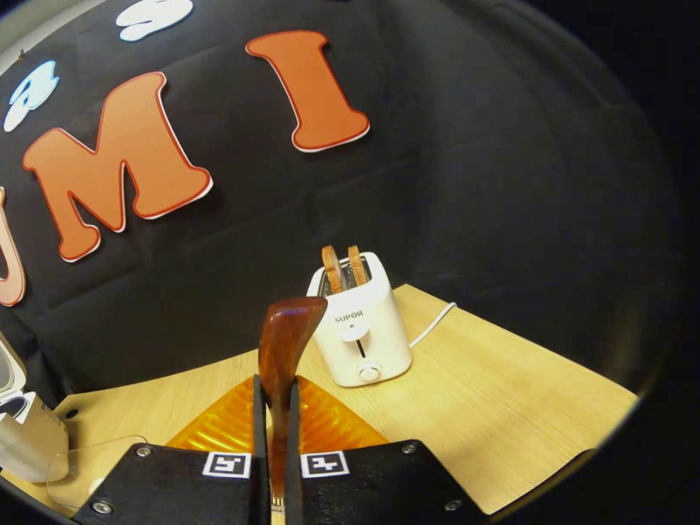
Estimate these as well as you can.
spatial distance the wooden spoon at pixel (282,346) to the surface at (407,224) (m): 0.421
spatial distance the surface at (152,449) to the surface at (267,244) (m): 0.377
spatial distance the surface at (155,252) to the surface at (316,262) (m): 0.263
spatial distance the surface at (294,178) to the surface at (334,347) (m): 0.278
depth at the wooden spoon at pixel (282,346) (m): 0.112
